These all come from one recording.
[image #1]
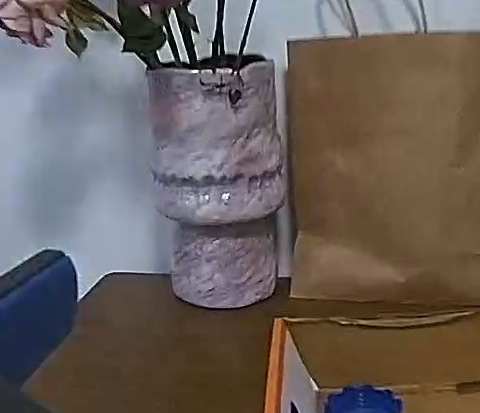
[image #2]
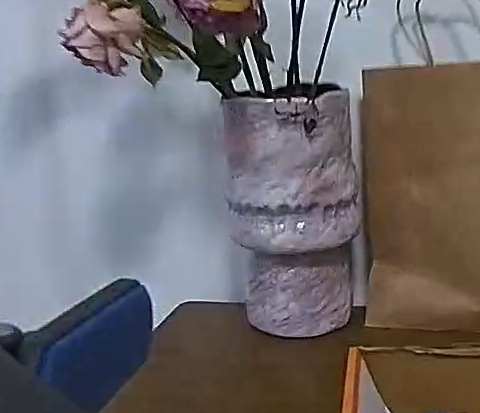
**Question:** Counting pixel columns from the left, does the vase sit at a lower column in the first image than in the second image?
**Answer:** yes

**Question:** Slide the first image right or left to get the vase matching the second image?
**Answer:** right

